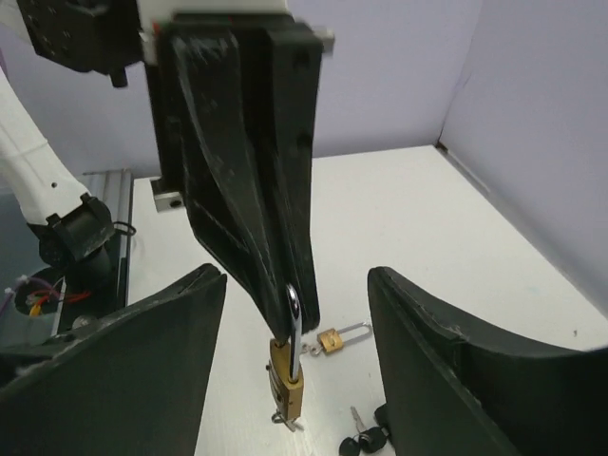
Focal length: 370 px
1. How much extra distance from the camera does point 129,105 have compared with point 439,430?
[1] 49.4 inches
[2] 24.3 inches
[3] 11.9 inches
2
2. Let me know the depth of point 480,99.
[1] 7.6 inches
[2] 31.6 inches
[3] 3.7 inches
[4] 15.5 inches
2
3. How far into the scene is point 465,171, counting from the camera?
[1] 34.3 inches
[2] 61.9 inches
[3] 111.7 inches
1
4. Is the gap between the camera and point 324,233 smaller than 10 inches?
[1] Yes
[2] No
2
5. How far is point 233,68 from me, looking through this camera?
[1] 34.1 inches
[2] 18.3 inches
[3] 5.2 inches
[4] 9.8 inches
3
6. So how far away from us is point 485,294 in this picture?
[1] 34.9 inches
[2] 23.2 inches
2
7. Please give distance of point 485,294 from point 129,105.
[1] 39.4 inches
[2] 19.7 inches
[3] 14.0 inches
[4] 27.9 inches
4
